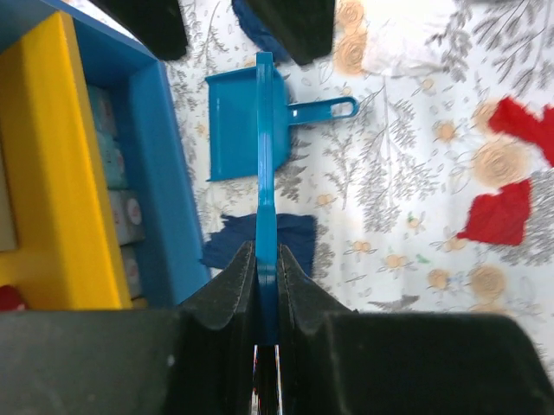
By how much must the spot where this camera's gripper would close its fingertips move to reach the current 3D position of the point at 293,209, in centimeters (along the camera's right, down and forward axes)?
(2.7, -1.9, 22.8)

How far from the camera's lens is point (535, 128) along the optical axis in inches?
11.19

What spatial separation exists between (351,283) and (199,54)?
328mm

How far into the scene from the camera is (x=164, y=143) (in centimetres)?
43.4

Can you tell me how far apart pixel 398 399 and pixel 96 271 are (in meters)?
0.323

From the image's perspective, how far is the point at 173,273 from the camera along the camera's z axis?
0.436 m

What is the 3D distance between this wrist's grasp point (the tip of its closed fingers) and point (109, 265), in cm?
20.6

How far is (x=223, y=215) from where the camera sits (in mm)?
411

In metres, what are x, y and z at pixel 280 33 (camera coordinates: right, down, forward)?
(0.003, -0.048, 0.092)

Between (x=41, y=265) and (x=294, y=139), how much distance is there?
0.289 meters

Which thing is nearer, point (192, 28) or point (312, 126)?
point (312, 126)

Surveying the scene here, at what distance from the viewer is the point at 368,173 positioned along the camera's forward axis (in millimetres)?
343

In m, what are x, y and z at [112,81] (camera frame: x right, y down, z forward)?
(-0.212, -0.174, 0.455)

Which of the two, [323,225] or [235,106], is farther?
[235,106]

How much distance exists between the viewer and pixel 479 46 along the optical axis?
300 millimetres

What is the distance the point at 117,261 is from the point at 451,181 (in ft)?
1.029

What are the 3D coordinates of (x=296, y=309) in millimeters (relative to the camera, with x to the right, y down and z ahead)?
(6, 22, 77)

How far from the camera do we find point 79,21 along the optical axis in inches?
13.01

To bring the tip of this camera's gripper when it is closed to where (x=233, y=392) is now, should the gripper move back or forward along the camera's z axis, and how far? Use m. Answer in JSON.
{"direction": "back", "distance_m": 0.082}

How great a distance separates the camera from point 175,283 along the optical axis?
43.5 cm

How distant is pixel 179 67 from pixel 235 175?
166mm

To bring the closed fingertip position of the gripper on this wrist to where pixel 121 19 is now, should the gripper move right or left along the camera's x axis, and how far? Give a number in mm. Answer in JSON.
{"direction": "left", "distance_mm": 61}

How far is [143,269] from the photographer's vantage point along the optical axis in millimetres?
456

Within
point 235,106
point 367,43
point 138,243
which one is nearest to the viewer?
point 367,43

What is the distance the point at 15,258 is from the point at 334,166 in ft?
1.138

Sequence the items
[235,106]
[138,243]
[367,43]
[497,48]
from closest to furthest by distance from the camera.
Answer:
1. [497,48]
2. [367,43]
3. [235,106]
4. [138,243]

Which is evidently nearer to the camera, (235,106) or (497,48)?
(497,48)
